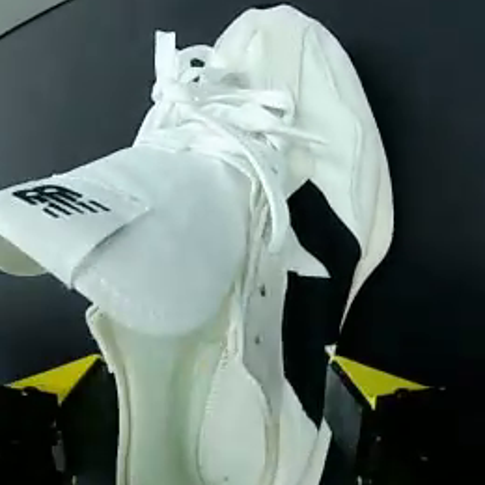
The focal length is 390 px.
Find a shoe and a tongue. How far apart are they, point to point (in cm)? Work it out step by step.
Shoe: at (221, 243), depth ≈ 10.3 cm
Tongue: at (142, 230), depth ≈ 9.0 cm
Difference across the image ≈ 1.9 cm
Depth difference = 10.3 - 9.0 = 1.3 cm
Straight-line distance = sqrt(difference across the image^2 + depth difference^2) = sqrt(1.9^2 + 1.3^2) = 2.3 cm
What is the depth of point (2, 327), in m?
0.327
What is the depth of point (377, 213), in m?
0.168
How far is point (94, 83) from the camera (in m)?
0.316
